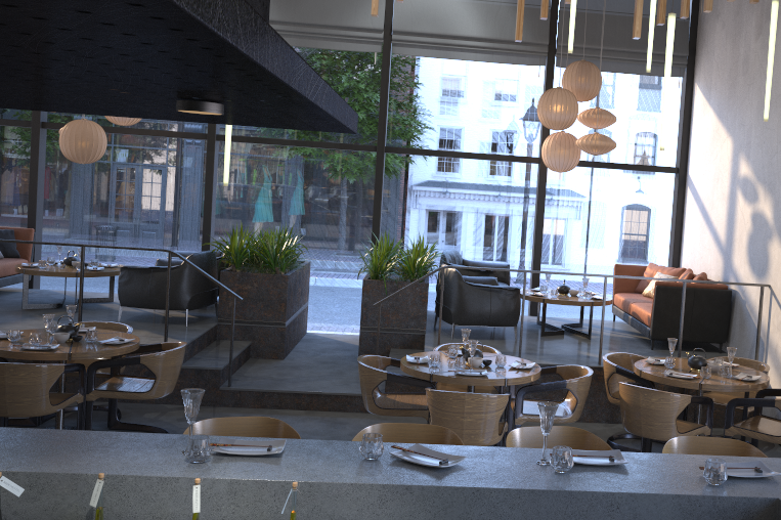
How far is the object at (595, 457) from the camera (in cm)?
350.3
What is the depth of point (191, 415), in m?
3.223
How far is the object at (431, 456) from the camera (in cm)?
337.8
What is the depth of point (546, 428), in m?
3.391
